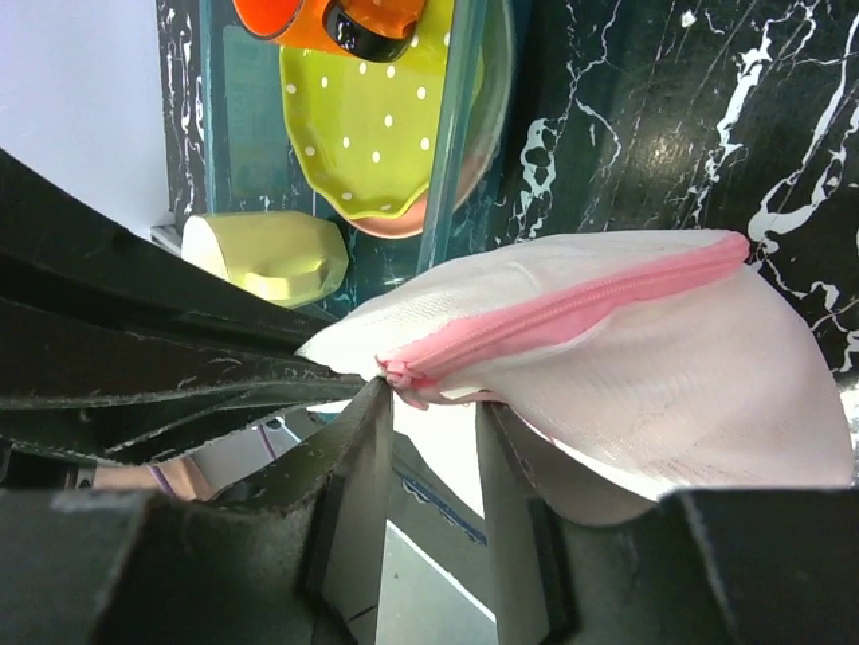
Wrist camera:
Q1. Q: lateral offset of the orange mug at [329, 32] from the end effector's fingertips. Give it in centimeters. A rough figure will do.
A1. Left: 5cm.

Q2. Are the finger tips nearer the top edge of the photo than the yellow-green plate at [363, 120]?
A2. No.

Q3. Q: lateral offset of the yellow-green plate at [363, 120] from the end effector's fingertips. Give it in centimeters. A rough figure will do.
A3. Left: 5cm.

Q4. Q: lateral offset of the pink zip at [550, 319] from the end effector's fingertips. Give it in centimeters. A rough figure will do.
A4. Right: 3cm.

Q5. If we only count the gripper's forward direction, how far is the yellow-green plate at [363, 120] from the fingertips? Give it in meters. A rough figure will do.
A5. 0.27m.

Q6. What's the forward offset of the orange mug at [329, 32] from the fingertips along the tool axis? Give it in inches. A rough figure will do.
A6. 8in.

